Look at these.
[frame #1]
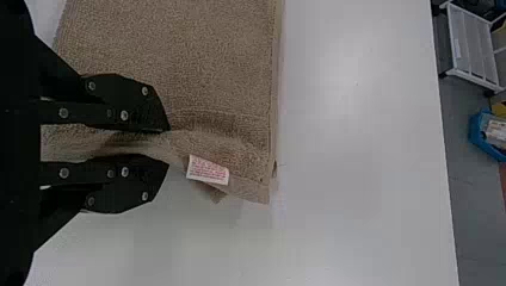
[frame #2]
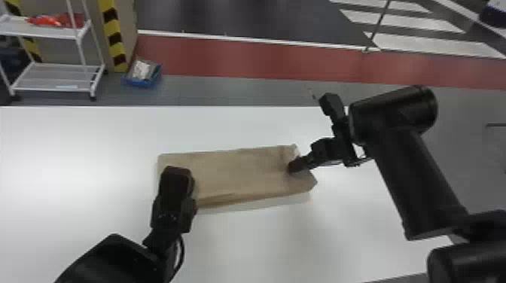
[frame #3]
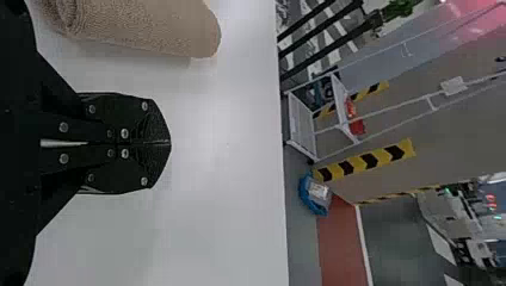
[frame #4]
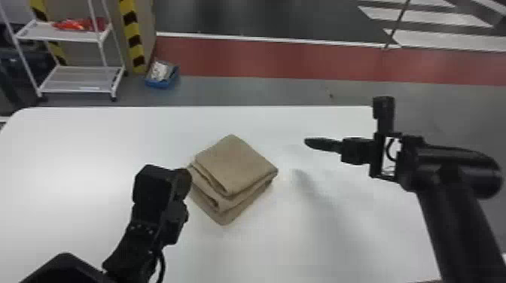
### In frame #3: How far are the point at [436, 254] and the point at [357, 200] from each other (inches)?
roughly 148.5 inches

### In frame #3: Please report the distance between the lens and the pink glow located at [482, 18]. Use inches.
roughly 70.8 inches

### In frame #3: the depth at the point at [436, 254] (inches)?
roughly 195.4 inches

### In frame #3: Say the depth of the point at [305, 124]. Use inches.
roughly 92.1 inches

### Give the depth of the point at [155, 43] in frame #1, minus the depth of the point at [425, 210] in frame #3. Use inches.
-207.5 inches

